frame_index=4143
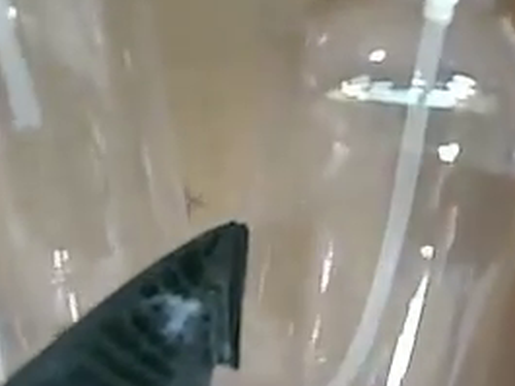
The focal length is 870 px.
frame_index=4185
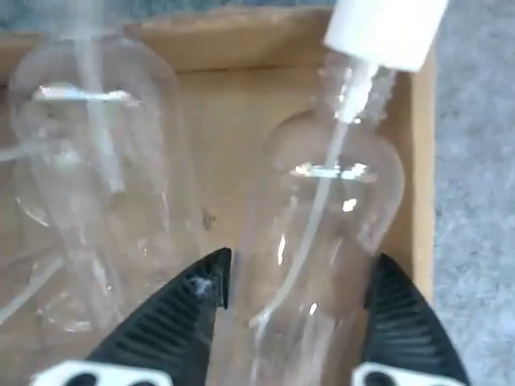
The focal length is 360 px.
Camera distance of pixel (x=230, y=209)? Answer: 14.0 centimetres
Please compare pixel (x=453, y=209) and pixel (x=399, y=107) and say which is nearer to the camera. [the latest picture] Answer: pixel (x=399, y=107)
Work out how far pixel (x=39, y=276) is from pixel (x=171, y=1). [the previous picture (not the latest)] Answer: 5.9 centimetres
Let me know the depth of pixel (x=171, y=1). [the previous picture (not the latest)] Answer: 16.4 centimetres
